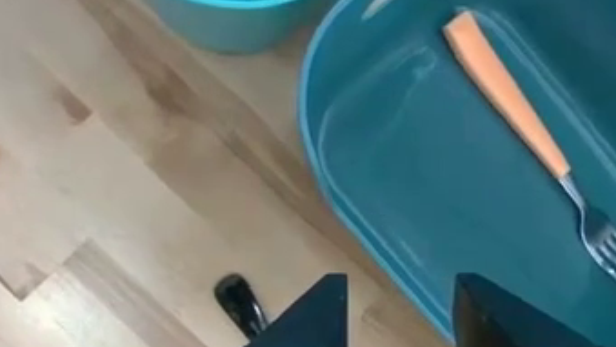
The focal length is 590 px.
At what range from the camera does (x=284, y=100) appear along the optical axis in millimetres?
322

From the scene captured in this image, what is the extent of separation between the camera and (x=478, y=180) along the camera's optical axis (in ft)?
1.08

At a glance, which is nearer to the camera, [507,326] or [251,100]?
[507,326]

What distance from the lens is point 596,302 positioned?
331 millimetres

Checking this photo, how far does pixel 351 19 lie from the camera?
0.23m

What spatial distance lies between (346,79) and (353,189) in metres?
0.06

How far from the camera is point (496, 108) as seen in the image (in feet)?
1.10

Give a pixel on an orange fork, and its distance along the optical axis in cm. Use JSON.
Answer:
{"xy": [535, 144], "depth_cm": 33.4}

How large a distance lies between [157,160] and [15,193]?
0.221ft

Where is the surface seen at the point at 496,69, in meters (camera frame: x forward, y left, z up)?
(0.332, -0.108, 0.059)

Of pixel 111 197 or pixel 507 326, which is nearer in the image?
pixel 507 326

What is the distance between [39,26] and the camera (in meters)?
0.31

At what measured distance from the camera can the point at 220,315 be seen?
305mm

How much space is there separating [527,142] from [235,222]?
0.17 m

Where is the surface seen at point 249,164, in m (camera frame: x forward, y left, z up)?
(0.316, 0.030, 0.004)

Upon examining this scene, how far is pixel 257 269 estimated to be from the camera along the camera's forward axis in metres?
0.31

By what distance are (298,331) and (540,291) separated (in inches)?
11.25
